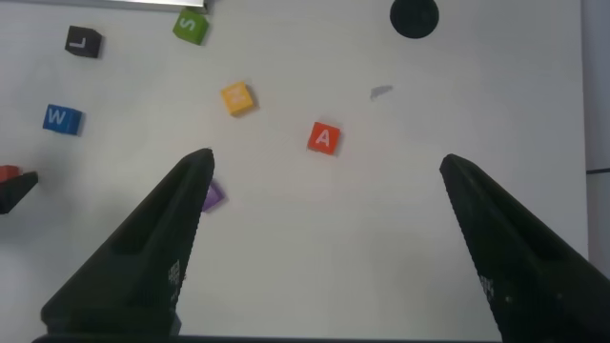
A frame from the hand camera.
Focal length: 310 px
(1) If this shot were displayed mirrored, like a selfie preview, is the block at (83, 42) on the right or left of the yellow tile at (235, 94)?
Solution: Right
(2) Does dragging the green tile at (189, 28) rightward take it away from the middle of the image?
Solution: No
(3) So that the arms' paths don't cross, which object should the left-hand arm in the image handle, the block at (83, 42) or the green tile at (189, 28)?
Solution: The block
